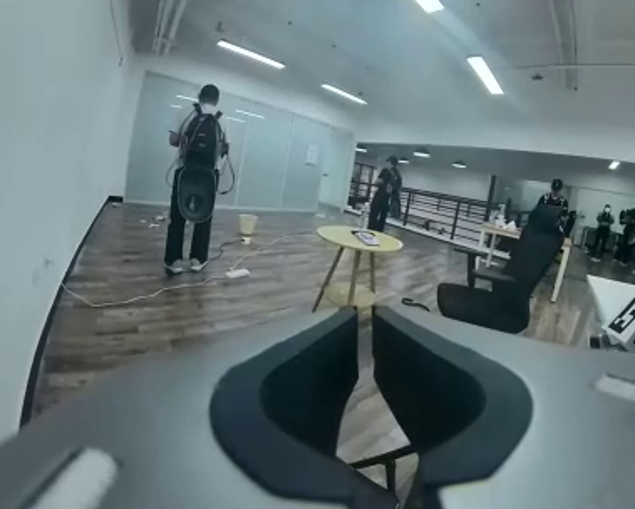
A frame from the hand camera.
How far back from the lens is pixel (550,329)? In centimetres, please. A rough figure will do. 182cm
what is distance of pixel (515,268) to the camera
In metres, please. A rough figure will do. 1.34m
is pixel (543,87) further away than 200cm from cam yep
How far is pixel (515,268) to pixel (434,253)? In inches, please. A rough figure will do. 108in
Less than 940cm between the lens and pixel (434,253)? yep
